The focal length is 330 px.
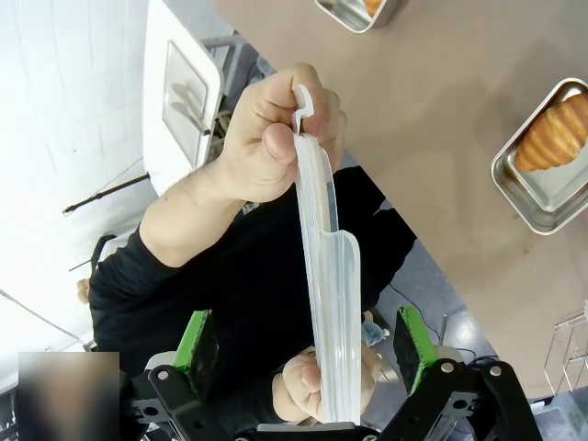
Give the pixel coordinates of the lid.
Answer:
(326, 275)

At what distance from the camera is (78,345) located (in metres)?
4.338

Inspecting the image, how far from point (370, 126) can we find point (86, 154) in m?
2.240

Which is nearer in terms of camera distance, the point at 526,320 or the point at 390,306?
the point at 526,320

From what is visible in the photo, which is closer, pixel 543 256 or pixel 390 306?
pixel 543 256

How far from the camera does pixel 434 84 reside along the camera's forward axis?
1.432 ft

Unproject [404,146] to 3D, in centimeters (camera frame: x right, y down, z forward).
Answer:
(18.4, -12.4, 52.7)

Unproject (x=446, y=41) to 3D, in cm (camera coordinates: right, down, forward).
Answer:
(21.5, -25.3, 38.8)

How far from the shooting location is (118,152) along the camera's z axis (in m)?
2.256

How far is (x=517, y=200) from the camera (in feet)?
1.226

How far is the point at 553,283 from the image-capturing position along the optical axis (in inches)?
15.75

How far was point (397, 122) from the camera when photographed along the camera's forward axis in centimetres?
51.8

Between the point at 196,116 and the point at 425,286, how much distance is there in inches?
58.34

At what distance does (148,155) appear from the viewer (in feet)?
5.533

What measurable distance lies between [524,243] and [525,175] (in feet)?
0.357

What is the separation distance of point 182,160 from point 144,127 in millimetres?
447

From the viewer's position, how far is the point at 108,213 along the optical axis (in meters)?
2.716

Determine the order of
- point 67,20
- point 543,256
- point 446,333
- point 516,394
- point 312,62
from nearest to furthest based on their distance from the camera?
point 516,394 → point 543,256 → point 312,62 → point 67,20 → point 446,333
